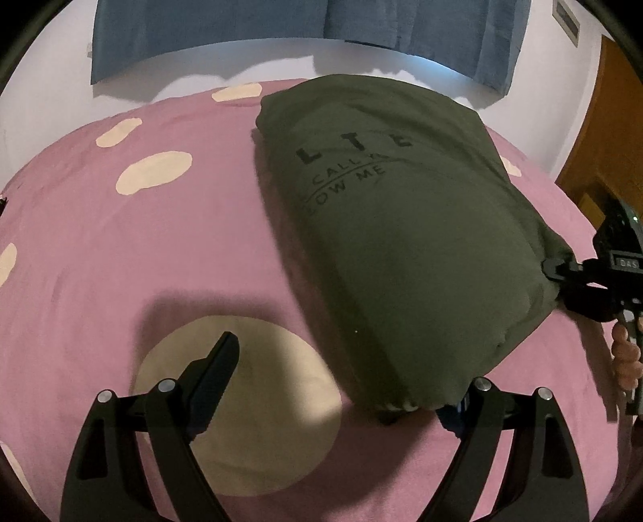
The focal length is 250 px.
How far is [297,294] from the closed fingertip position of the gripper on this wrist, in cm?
3.1

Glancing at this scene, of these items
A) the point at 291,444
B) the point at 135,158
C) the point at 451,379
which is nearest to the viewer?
the point at 451,379

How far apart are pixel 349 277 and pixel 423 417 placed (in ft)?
0.292

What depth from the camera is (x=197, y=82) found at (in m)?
0.506

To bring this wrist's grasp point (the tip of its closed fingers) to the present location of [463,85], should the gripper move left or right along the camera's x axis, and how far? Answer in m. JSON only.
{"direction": "right", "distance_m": 0.579}

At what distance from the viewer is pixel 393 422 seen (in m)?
0.107

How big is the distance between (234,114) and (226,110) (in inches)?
1.13

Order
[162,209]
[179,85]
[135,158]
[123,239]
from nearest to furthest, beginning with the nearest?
[123,239] → [162,209] → [135,158] → [179,85]

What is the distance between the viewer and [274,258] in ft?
0.535

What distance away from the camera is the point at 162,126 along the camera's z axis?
282 mm

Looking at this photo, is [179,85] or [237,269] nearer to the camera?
[237,269]

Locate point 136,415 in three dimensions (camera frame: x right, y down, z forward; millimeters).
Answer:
(-63, 49, 53)

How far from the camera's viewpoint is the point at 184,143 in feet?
0.831

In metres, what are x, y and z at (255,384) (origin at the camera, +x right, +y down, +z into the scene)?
(-0.034, 0.059, 0.111)

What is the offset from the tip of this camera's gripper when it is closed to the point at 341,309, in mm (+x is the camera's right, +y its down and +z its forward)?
(8, -16, -18)

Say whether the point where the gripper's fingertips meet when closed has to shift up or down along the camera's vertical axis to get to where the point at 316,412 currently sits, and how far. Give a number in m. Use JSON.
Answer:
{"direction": "down", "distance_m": 0.036}

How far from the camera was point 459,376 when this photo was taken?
7.2 cm

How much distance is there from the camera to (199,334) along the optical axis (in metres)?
0.123

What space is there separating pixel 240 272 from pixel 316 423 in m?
0.102

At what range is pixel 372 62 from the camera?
1.937 feet

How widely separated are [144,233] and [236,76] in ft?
2.204

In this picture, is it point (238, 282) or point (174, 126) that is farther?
point (174, 126)

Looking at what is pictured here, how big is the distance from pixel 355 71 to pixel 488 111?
28.09 inches

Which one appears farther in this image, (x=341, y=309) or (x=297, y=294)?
(x=297, y=294)

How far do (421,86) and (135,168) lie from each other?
3.105ft

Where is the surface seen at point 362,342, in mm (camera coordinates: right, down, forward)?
(17, 32, 102)

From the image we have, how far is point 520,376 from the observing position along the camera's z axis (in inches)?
4.94
